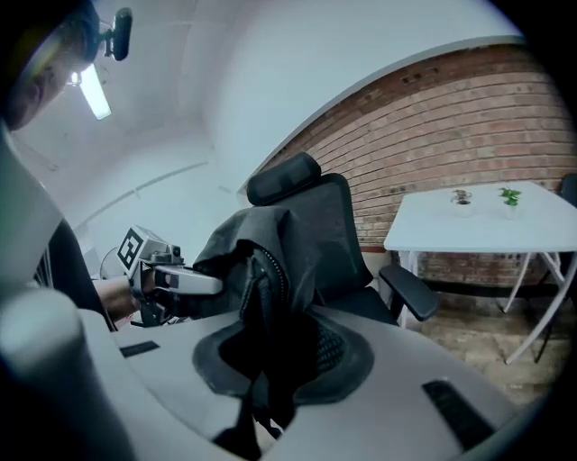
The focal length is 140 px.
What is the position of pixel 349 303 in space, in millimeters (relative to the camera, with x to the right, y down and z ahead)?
(279, 329, 562)

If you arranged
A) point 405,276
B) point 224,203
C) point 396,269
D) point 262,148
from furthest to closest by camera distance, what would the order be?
point 224,203, point 262,148, point 396,269, point 405,276

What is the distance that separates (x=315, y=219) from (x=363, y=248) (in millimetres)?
731

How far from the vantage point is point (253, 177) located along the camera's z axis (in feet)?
2.055

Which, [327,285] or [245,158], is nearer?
[327,285]

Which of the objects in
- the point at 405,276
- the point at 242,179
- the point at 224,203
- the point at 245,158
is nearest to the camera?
the point at 405,276

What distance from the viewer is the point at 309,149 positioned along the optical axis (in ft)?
3.245

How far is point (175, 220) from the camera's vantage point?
1586 millimetres

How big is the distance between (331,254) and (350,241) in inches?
3.95

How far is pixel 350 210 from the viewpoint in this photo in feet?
1.792

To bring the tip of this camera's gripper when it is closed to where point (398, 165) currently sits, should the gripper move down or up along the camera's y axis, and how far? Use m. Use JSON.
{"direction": "up", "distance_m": 0.447}

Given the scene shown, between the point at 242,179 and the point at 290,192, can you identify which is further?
the point at 242,179

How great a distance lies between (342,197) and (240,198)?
1931 mm

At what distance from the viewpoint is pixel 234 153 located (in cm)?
156.6

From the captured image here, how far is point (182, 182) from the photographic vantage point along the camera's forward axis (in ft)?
5.375

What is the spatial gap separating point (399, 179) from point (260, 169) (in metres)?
1.386

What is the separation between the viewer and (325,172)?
3.286 ft

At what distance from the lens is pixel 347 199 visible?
54.4 cm

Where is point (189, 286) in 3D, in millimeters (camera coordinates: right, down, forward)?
(-127, 68, 145)

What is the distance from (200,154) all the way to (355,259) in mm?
2509

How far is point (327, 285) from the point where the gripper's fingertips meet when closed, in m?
0.576

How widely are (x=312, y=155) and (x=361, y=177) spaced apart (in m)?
0.439

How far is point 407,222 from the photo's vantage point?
0.398m

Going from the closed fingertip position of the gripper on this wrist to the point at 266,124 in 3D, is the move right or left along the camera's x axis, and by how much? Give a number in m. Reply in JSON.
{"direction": "left", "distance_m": 0.192}

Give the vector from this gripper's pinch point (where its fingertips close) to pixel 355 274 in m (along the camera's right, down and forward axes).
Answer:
(0.308, 0.133, 0.462)

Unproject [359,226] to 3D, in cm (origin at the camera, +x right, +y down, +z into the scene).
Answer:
(56.0, -5.5, 101.8)

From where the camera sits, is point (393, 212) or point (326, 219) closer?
point (326, 219)
